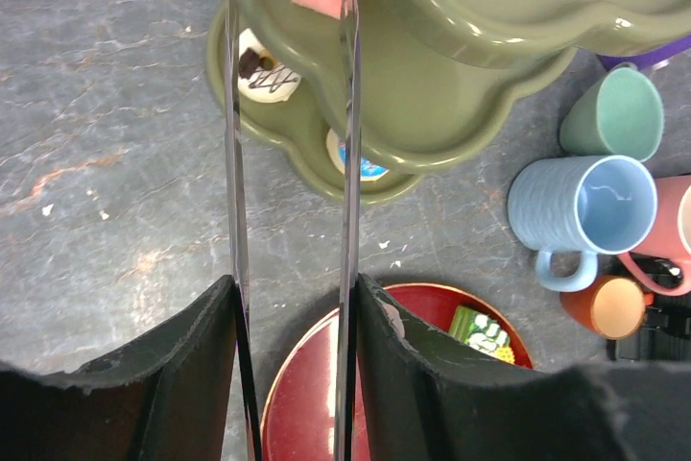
Q1. In this gripper-camera shot, is the blue mug positioned within 17 centimetres of the fingertips, measured point to point? Return JSON.
A1. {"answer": false}

Q2. Horizontally, is the gripper to the left or right of the orange cup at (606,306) in the frame? Return JSON.
A2. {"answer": "left"}

Q3. Which direction on screen, down or up, brings the blue mug to the orange cup? Return JSON.
A3. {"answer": "down"}

